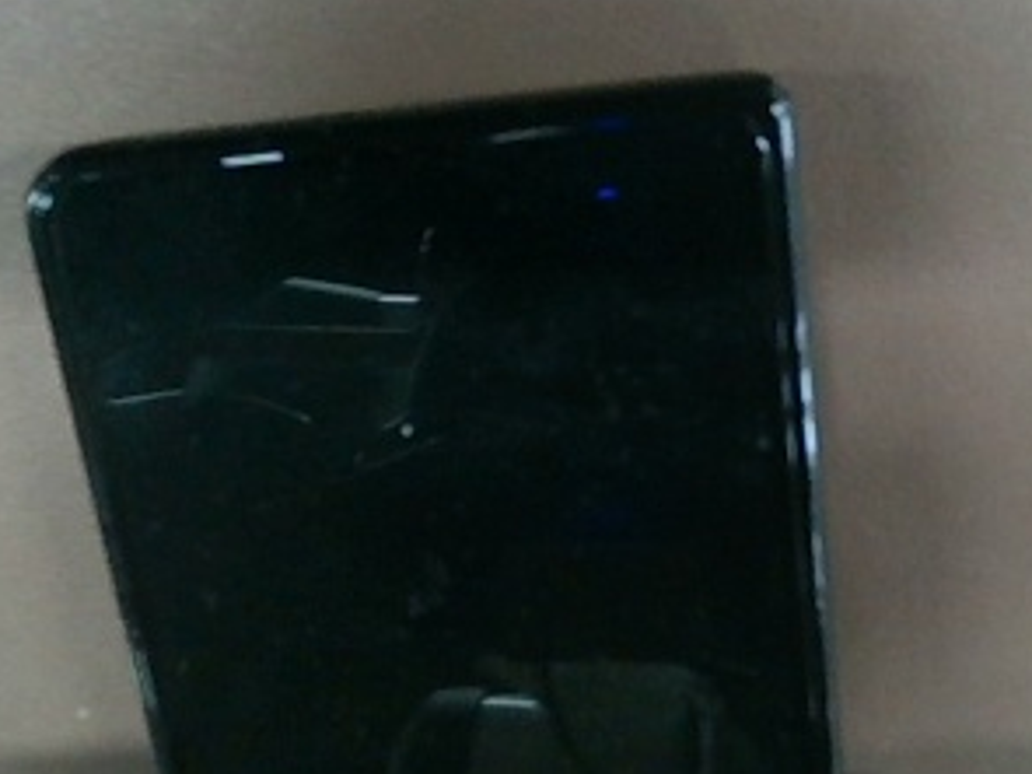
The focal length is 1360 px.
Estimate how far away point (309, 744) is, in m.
0.143
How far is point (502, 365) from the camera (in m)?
0.131
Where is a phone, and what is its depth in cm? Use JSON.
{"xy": [446, 387], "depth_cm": 13.2}
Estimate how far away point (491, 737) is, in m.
0.143
